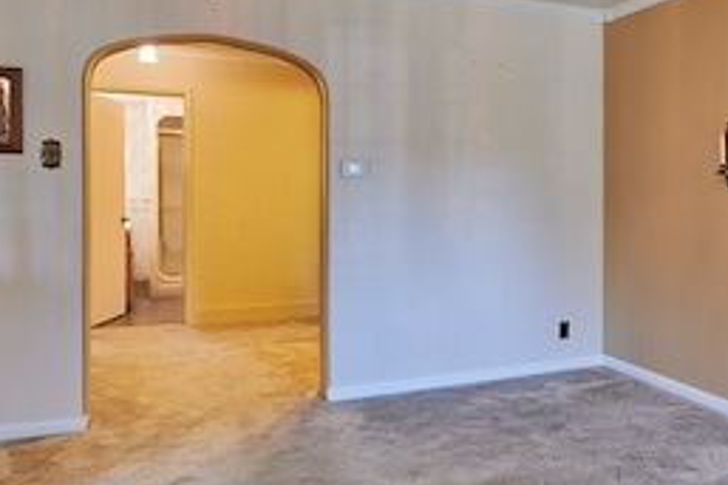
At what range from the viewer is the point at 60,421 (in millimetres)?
4339

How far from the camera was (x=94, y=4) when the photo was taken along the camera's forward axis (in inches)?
167

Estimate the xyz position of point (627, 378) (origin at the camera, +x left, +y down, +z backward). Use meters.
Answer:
(-1.78, 0.90, -4.82)

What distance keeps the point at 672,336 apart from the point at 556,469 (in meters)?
1.55

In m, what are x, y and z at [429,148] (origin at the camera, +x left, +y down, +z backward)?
(-0.45, -0.61, -4.81)

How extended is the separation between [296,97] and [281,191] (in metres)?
0.98

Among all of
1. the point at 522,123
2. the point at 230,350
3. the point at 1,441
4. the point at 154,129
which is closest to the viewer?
the point at 1,441

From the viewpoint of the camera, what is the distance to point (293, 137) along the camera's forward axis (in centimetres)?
805

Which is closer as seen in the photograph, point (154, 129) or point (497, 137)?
point (497, 137)

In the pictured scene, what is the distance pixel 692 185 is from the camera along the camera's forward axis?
4.22 meters

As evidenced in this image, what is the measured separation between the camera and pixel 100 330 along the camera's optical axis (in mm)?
7592

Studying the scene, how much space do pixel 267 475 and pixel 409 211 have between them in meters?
1.89

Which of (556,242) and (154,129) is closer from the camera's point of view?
(556,242)

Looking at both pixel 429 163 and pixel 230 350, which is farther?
pixel 230 350

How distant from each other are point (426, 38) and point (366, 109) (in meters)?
0.61

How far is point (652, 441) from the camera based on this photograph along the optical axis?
3663 millimetres

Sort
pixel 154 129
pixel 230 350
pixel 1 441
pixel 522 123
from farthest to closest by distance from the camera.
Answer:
pixel 154 129 → pixel 230 350 → pixel 522 123 → pixel 1 441

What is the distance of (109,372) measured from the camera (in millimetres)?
5808

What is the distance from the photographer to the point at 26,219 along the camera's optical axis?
4.24 metres

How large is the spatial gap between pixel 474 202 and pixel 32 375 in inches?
104

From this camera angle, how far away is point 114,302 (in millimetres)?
8308

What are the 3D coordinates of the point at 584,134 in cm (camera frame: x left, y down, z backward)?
(-159, -77, -511)

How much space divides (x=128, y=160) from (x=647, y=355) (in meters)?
8.35
